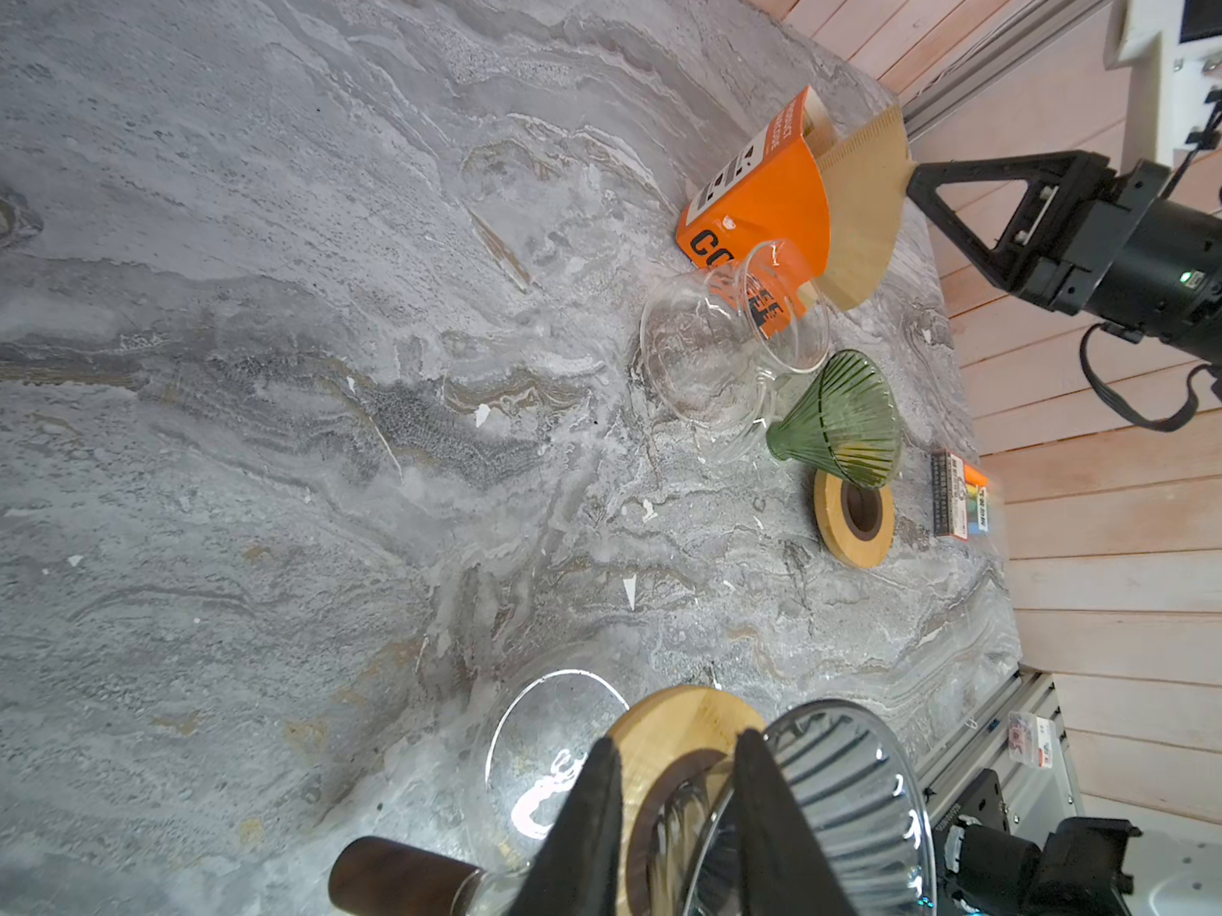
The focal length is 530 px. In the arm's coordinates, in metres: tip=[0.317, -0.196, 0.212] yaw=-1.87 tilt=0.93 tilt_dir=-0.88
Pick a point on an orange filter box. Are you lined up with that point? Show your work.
Orange filter box: at (762, 199)
Where the gripper would land, going straight down: (418, 674)
Offset right in the image: about 0.161 m
Offset up in the image: about 0.275 m
Image right, in the arm's axes = (cos(yaw), sin(yaw)) = (cos(-1.87), sin(-1.87)) = (-0.295, -0.956)
Image up, in the arm's axes = (-sin(yaw), cos(yaw)) = (0.956, -0.295)
Move = offset right * image right + offset up * image up = 0.161 * (-0.295, -0.956) + 0.275 * (0.956, -0.295) = (0.215, -0.235) m
New position = tip + move = (0.317, -0.196) + (0.215, -0.235) = (0.532, -0.431) m
Distance to move = sqrt(0.215^2 + (-0.235)^2) = 0.319 m
Lined up (within 0.02 m)? 0.319 >= 0.02, so no
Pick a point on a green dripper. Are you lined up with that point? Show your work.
Green dripper: at (856, 400)
Where the gripper would land, going straight down: (418, 674)
Offset right in the image: about 0.276 m
Offset up in the image: about 0.173 m
Image right, in the arm's axes = (cos(yaw), sin(yaw)) = (cos(-1.87), sin(-1.87)) = (-0.295, -0.956)
Image up, in the arm's axes = (-sin(yaw), cos(yaw)) = (0.956, -0.295)
Move = offset right * image right + offset up * image up = 0.276 * (-0.295, -0.956) + 0.173 * (0.956, -0.295) = (0.084, -0.315) m
New position = tip + move = (0.317, -0.196) + (0.084, -0.315) = (0.401, -0.511) m
Distance to move = sqrt(0.084^2 + (-0.315)^2) = 0.326 m
Lined up (within 0.02 m)? 0.326 >= 0.02, so no
